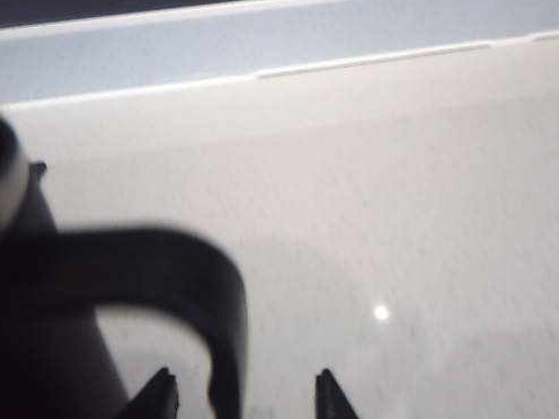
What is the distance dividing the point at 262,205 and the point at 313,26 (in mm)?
203

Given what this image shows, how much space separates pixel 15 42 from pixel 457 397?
0.378 meters

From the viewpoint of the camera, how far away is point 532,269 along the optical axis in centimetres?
20.6

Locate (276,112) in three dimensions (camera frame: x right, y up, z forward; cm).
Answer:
(-0.2, 6.8, 35.6)

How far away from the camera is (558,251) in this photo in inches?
8.41

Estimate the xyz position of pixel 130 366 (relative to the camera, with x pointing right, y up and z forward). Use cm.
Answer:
(-5.3, -5.5, 18.6)

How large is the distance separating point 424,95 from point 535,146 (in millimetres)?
95

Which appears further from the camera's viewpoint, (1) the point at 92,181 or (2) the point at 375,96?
(2) the point at 375,96

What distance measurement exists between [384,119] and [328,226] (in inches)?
4.77

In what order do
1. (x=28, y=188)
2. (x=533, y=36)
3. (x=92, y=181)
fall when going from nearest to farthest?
(x=28, y=188), (x=92, y=181), (x=533, y=36)

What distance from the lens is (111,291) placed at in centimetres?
7.1

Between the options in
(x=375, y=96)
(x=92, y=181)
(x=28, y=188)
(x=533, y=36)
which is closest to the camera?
(x=28, y=188)

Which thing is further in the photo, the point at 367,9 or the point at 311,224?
the point at 367,9

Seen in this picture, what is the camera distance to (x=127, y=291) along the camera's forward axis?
0.232ft

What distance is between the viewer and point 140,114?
37.2cm

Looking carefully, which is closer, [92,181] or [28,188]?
[28,188]

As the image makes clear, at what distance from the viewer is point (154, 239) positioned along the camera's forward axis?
7.9 cm

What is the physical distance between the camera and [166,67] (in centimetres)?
40.2

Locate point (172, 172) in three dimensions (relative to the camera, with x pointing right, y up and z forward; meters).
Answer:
(-0.062, 0.021, 0.300)

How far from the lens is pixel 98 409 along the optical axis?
9.7cm

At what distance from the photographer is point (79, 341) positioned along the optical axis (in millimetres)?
90

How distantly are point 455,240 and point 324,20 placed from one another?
243mm

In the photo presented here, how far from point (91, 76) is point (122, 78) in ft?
0.074
